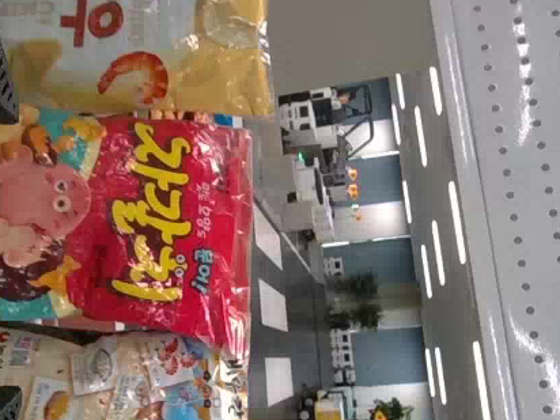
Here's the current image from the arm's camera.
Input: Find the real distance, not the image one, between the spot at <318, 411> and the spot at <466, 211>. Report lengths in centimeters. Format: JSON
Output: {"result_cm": 643.6}
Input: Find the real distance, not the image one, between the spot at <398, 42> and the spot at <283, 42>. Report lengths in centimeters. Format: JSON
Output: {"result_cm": 45.1}
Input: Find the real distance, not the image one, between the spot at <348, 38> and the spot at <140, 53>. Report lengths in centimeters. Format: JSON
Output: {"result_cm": 190.7}
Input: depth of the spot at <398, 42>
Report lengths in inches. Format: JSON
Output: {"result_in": 86.4}
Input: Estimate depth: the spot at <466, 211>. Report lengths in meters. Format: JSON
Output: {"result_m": 0.388}
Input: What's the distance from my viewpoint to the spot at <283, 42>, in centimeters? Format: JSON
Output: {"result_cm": 216.7}
